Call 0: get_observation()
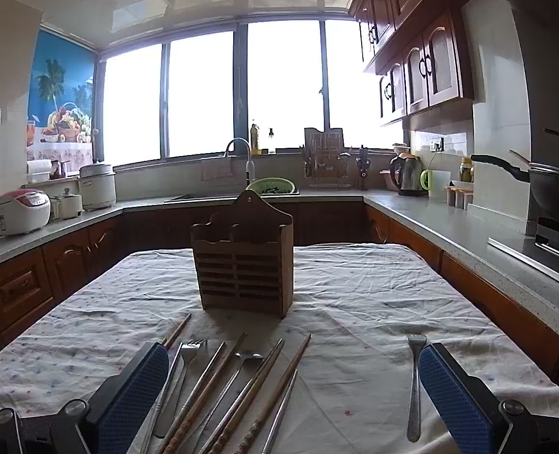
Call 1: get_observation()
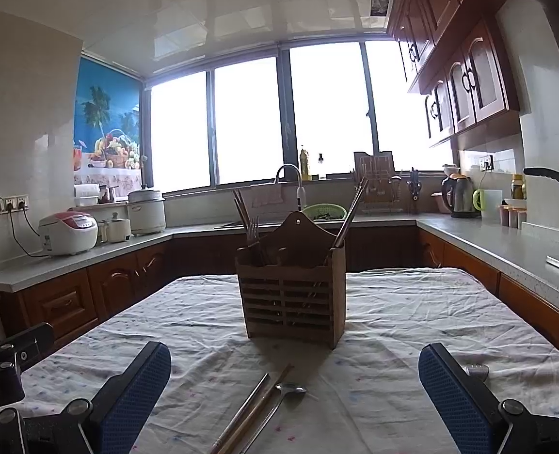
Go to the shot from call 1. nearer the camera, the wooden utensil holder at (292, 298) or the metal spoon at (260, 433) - The metal spoon
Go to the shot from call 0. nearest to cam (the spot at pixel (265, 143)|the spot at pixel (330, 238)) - The spot at pixel (330, 238)
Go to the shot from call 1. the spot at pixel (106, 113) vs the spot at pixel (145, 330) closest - The spot at pixel (145, 330)
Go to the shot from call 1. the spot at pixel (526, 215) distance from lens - 0.82 m
